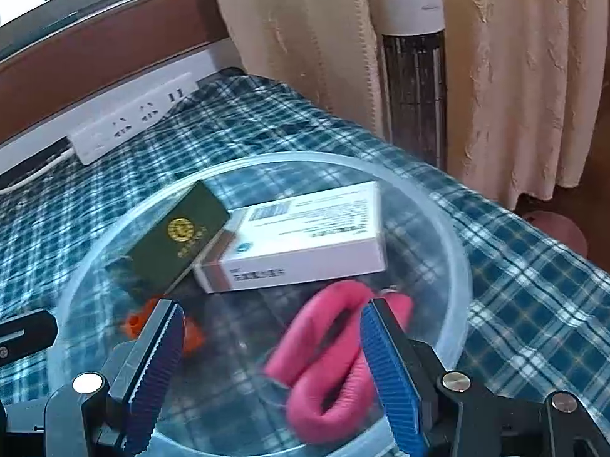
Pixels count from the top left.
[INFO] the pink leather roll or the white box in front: pink leather roll
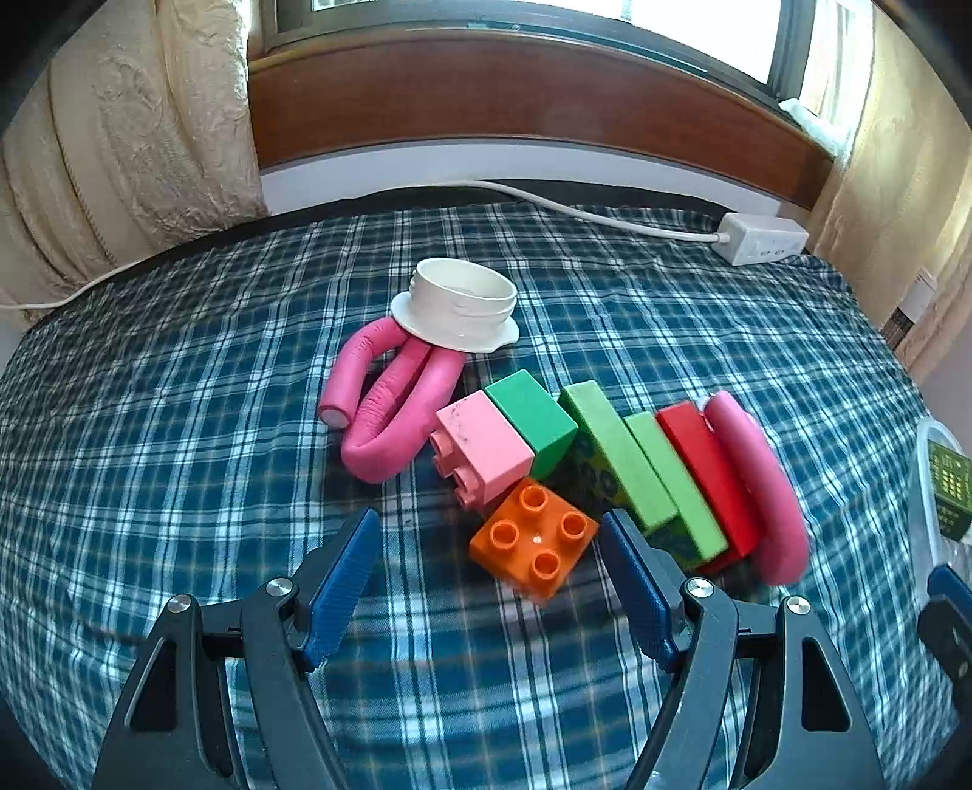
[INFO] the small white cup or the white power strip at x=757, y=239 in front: small white cup
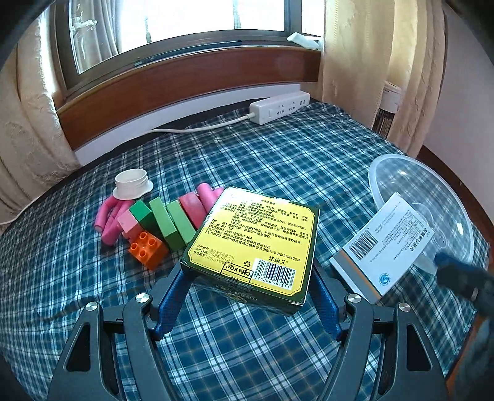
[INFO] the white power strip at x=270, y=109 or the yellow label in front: yellow label
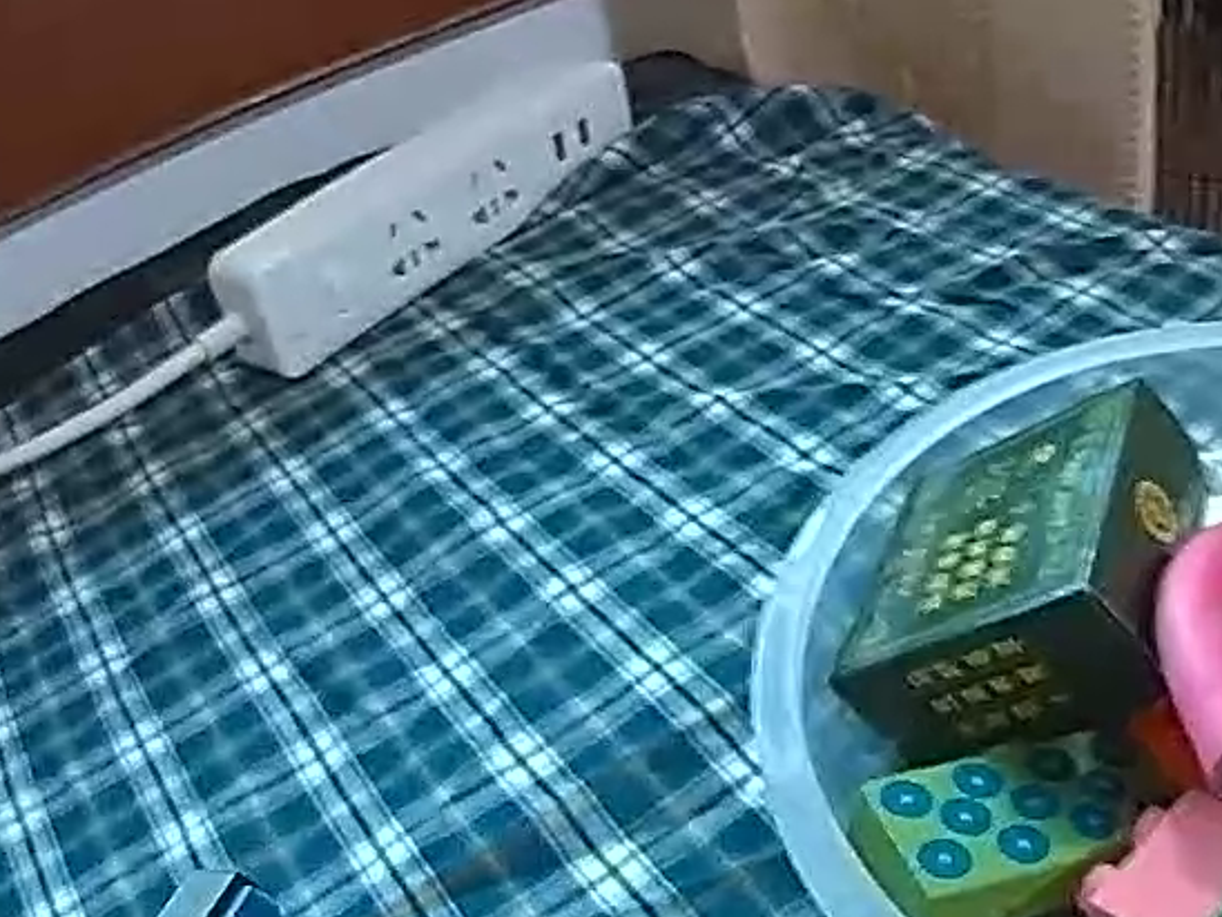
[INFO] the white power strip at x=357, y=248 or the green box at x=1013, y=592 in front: green box
